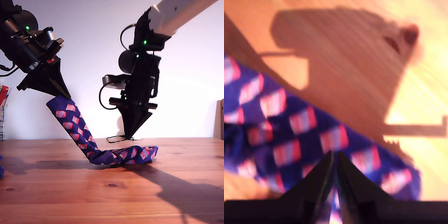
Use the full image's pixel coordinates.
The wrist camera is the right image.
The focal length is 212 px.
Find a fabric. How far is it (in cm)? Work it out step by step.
Position in the image: (295, 136)
Edge pixels: (259, 183), (306, 102)
Span in the image = sqrt((306 - 259)**2 + (183 - 102)**2) = 94 px
True span ~ 7.3 cm
Depth = focal length * true span / span in the image = 212 * 7.3 / 94 = 16.5 cm
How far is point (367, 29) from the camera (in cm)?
17.6
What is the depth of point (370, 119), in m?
0.181
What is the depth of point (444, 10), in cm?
17.1
